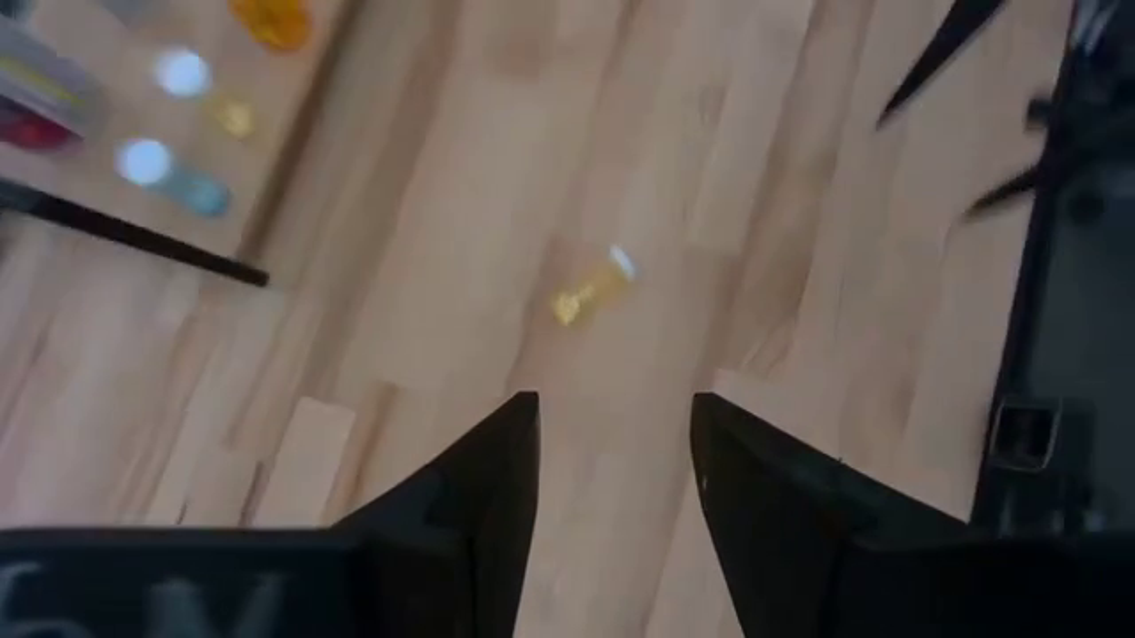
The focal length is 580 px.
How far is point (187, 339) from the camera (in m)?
0.40
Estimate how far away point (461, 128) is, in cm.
42.5
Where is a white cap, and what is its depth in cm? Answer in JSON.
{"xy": [144, 153], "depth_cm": 30.8}
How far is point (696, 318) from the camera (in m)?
0.41
